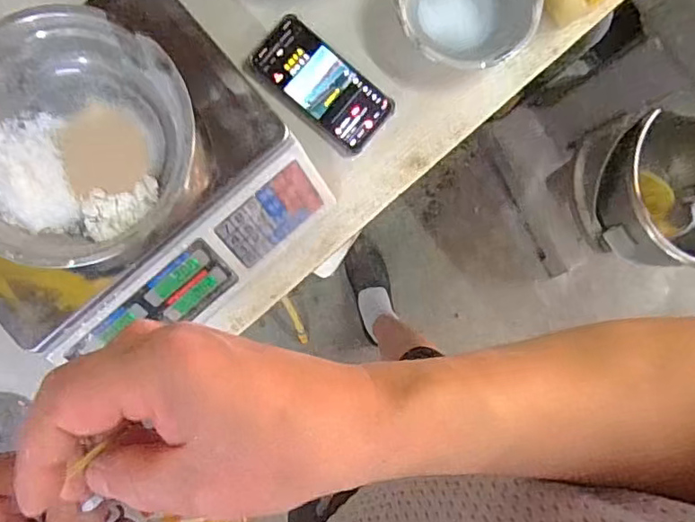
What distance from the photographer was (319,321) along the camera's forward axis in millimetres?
1486

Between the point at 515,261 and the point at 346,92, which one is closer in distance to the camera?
the point at 346,92

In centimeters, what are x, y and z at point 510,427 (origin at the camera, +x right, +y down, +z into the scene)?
(6.7, 6.9, 24.1)

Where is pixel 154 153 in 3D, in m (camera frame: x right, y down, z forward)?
(-0.187, -0.103, 0.547)

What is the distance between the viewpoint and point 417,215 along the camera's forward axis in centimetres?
157.3

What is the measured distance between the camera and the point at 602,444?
248 millimetres

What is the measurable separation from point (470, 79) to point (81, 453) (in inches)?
24.10

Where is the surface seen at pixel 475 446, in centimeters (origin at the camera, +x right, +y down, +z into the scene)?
(5.2, 7.7, 23.9)

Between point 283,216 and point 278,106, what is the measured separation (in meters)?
0.140

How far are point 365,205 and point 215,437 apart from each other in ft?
1.656

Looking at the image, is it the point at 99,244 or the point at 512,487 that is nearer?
the point at 512,487

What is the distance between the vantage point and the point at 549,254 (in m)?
1.484

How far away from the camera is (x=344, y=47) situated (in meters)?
0.692

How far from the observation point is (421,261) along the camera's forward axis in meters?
1.618

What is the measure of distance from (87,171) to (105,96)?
0.075 meters

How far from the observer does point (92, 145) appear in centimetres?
53.9

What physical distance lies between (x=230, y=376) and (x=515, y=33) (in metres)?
0.602

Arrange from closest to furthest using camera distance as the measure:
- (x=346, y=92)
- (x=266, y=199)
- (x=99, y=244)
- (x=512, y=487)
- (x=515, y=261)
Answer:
(x=512, y=487) → (x=99, y=244) → (x=266, y=199) → (x=346, y=92) → (x=515, y=261)

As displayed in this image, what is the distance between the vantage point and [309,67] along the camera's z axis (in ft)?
2.229

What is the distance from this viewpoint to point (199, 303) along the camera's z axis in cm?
62.0

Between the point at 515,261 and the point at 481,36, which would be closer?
the point at 481,36

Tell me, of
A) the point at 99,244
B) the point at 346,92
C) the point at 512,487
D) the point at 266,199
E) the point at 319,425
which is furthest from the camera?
the point at 346,92

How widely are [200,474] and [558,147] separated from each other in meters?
1.322
